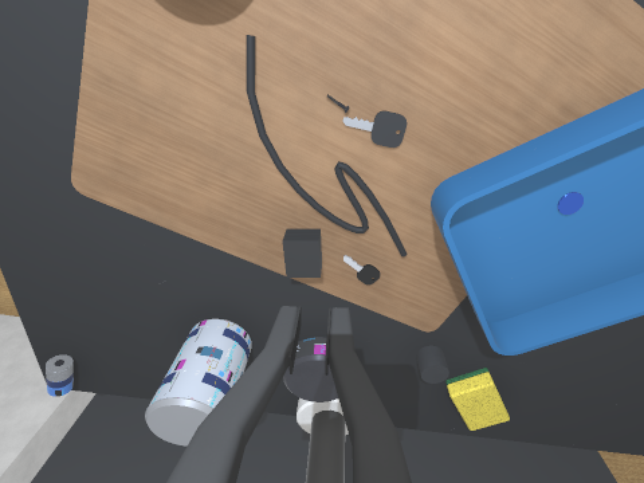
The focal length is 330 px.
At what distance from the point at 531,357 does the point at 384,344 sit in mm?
192

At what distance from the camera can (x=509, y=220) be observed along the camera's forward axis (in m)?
0.308

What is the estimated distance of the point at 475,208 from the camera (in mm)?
305

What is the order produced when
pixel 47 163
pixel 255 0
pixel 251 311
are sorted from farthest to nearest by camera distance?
1. pixel 251 311
2. pixel 47 163
3. pixel 255 0

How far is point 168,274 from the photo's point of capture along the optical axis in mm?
374

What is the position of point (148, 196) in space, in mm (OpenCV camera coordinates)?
(-162, -42, 327)

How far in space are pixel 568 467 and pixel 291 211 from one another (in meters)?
0.740

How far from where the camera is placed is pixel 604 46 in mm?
235

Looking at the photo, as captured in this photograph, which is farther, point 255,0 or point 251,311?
point 251,311

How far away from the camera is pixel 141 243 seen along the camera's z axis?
357 mm

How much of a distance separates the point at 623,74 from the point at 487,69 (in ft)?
0.354

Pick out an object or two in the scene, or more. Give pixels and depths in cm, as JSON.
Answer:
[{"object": "coin", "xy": [570, 203], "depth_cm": 29.2}, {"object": "can", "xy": [197, 379], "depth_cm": 32.8}, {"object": "key", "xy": [383, 128], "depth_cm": 27.6}, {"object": "block", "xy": [302, 252], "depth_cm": 31.8}, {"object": "tray", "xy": [635, 213], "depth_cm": 29.5}]

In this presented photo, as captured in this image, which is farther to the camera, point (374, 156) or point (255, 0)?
point (374, 156)

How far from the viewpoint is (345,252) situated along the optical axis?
0.343 meters

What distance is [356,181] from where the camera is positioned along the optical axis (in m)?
0.298

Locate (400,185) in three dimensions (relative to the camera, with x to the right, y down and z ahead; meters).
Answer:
(0.074, -0.052, 0.302)

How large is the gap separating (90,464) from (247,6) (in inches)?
25.58

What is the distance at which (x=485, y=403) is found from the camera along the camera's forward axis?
1.360ft
